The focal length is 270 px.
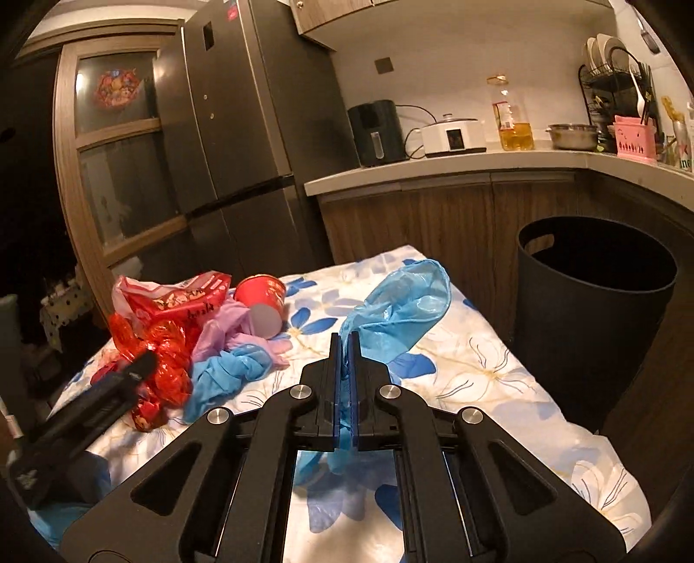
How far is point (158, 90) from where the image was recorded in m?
0.856

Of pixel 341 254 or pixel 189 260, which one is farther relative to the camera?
pixel 189 260

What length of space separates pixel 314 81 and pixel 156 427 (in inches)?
51.40

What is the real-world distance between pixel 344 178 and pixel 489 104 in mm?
848

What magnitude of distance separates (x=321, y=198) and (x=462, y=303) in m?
0.740

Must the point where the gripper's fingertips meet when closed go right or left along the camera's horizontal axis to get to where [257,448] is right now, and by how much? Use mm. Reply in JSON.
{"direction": "left", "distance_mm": 24}

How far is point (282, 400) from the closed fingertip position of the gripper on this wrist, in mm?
57

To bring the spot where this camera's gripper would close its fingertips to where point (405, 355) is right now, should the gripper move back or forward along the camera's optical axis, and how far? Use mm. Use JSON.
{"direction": "forward", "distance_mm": 117}

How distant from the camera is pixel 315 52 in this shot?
962mm

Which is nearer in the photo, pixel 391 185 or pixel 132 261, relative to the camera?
pixel 391 185

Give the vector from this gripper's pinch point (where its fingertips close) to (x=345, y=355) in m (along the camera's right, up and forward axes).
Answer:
(-0.001, 0.000, -0.014)

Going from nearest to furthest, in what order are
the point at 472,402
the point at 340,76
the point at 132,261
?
the point at 472,402 → the point at 132,261 → the point at 340,76

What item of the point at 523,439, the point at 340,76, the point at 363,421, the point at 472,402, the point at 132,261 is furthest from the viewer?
the point at 340,76

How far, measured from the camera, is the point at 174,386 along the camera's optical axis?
18.2cm

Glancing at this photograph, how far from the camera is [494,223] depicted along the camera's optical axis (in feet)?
2.343

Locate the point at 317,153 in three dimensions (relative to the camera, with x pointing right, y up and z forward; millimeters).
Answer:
(-108, 500, 999)

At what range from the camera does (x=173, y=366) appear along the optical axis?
0.203m

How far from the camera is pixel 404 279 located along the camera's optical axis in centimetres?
14.5

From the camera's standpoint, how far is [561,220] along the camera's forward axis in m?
0.279

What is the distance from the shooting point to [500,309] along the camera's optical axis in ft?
2.723

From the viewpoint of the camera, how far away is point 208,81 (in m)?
0.727

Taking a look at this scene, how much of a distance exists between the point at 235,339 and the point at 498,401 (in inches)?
10.45

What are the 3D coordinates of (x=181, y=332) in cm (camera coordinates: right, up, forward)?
(-17.2, -6.1, 23.7)

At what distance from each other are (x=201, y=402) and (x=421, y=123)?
135.6 centimetres

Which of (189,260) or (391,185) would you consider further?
(189,260)

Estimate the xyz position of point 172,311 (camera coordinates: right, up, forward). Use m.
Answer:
(-0.183, -0.038, 0.239)

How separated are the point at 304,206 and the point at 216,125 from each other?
0.492 m
